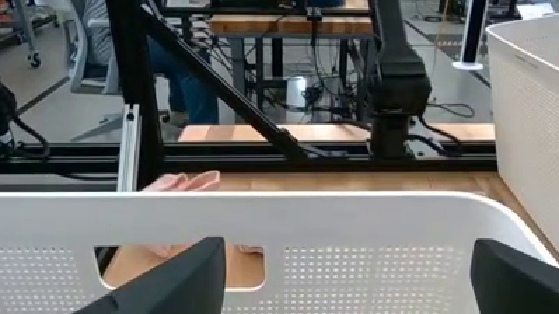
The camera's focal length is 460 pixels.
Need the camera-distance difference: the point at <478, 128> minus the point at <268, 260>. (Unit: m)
0.600 m
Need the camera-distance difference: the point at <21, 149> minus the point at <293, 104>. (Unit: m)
-1.977 m
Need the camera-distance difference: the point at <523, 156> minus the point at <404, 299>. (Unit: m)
0.327 m
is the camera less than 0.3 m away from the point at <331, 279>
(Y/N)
Y
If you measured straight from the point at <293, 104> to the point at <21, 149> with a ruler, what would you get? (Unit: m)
2.058 m
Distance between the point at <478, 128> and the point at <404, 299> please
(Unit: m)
0.681 m
